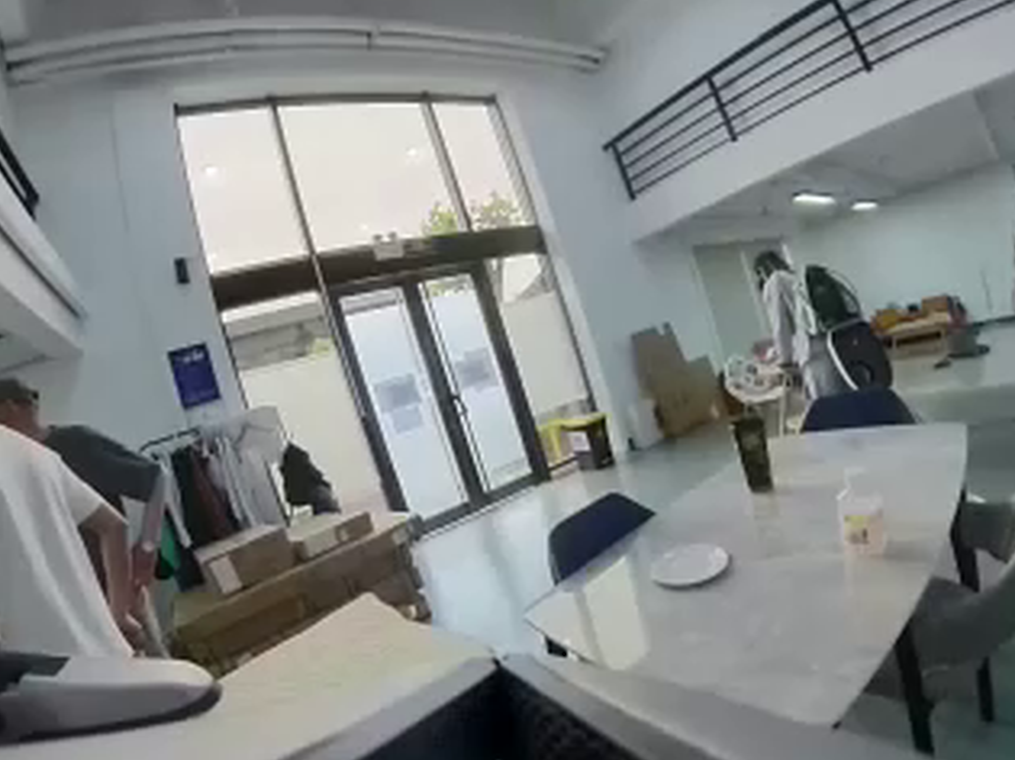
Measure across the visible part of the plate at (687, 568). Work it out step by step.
Actual span ~ 15.5 cm
Edges: (651, 574), (730, 558)
Span in pixels = sqrt((730 - 651)**2 + (574 - 558)**2) = 81 px
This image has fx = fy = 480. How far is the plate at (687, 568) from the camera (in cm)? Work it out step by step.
Depth = focal length * actual span / span in pixels = 480 * 15.5 / 81 = 91.9 cm
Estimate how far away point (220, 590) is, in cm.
220.3
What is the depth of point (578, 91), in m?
5.03
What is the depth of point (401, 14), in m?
3.72
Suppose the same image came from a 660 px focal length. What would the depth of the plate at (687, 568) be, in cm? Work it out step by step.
Depth = focal length * actual span / span in pixels = 660 * 15.5 / 81 = 126.3 cm
